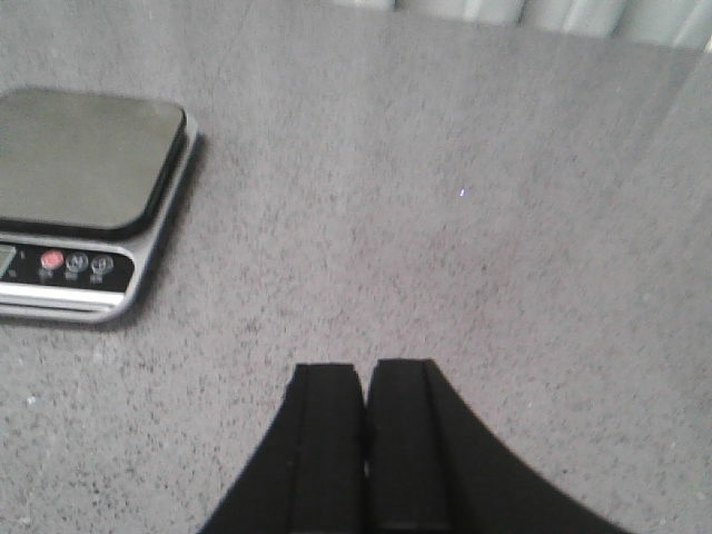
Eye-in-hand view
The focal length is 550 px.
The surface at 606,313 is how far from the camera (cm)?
About 38.5 cm from the camera.
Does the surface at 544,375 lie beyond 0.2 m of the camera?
Yep
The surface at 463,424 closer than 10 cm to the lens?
Yep
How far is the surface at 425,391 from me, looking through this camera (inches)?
3.9 in, roughly.
